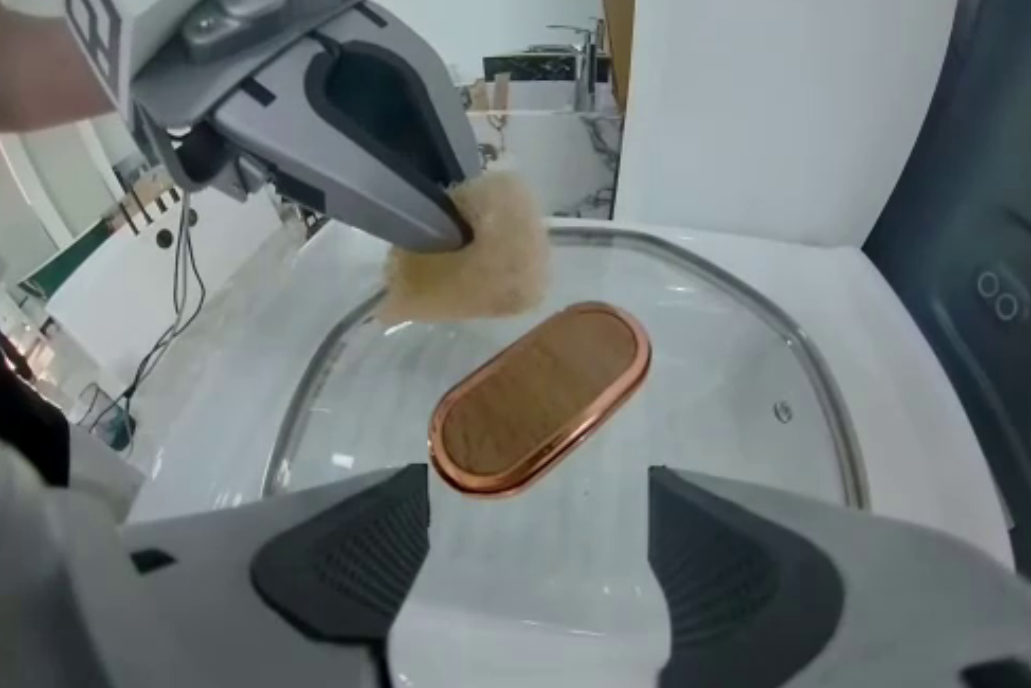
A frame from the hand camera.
(1) How wide is the copper-rimmed oval handle, so I know how far to open the claw? Tell me briefly.
Solution: 4 cm
(2) I'd like the real length of the copper-rimmed oval handle, please. Tell me briefly.
Solution: I'd put the copper-rimmed oval handle at 7 cm.
(3) Estimate the distance from the camera to the copper-rimmed oval handle. Tell me briefly.
Solution: That's 9 cm.
